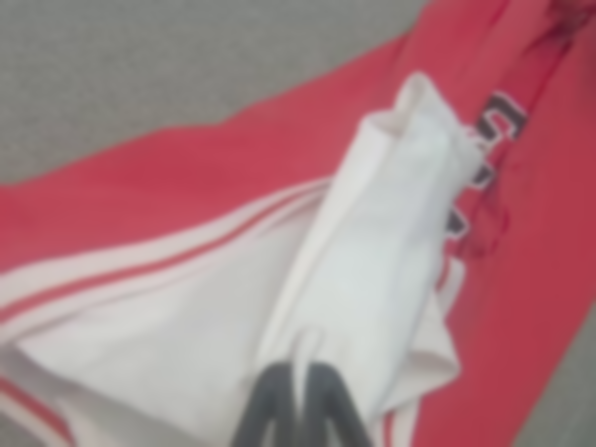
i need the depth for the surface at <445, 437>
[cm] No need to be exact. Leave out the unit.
20
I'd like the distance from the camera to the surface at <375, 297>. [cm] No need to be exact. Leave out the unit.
14
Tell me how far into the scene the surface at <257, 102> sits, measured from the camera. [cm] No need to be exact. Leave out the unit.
26
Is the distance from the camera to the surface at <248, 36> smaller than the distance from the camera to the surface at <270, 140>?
nope
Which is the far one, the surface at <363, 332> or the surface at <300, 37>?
surface at <300, 37>
